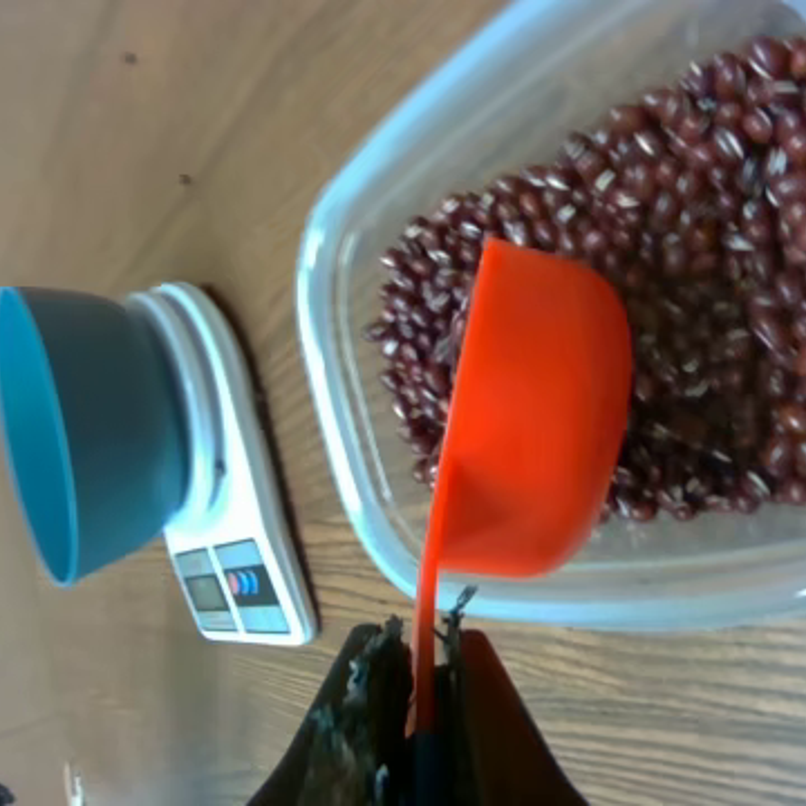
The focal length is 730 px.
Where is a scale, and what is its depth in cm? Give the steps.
Pixel: (227, 533)
Edge pixels: (162, 285), (257, 642)
Apparent size = √((257 - 162)² + (642 - 285)²) = 369 px
True size ≈ 21.0 cm
Distance from the camera = focal length · true size / apparent size = 730 · 21.0 / 369 = 41.5 cm
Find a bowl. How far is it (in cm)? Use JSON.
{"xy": [565, 57], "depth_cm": 13.8}
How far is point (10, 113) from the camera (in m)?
0.606
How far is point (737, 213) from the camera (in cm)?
14.8
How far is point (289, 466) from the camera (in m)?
0.389
